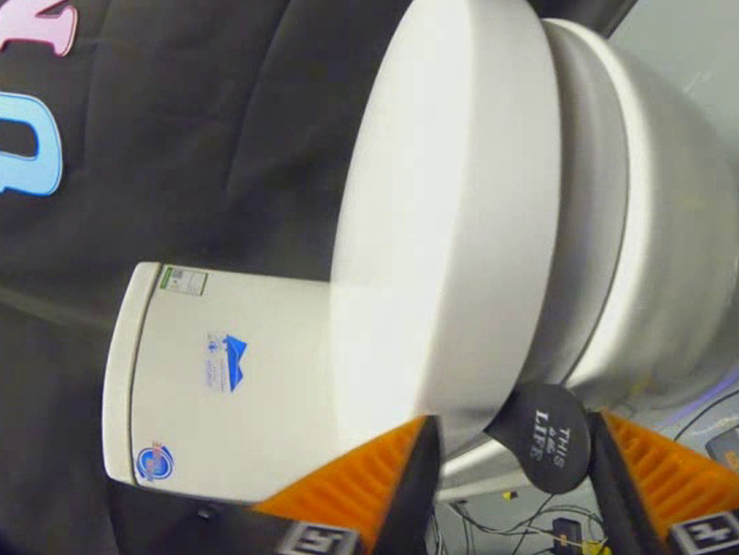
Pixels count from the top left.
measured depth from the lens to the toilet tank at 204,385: 491 mm
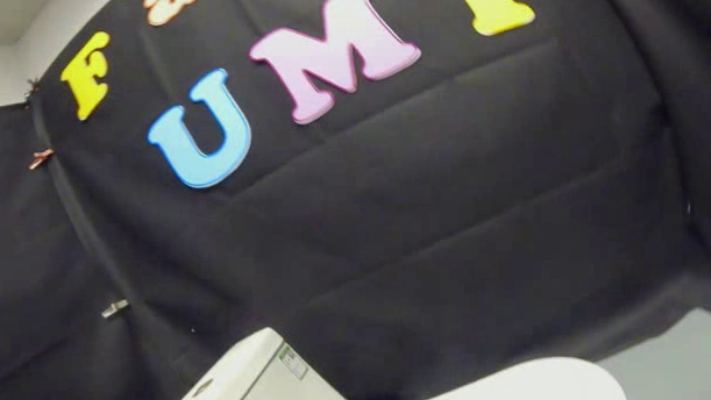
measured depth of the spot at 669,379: 584 mm
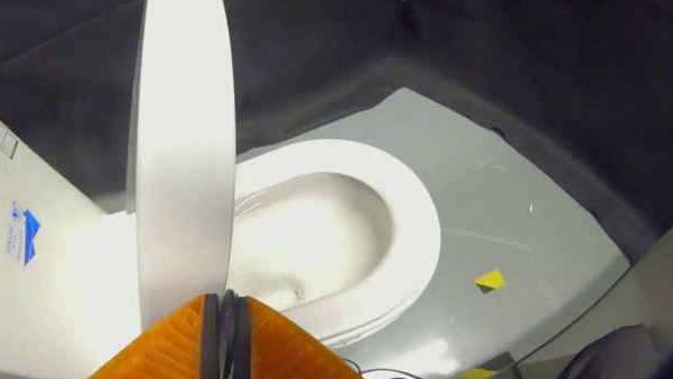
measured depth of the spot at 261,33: 803 mm
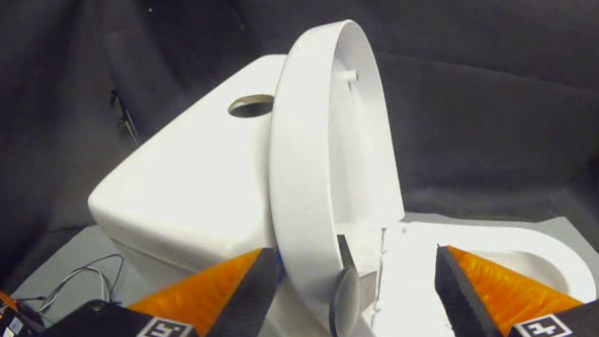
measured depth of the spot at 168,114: 1106 mm
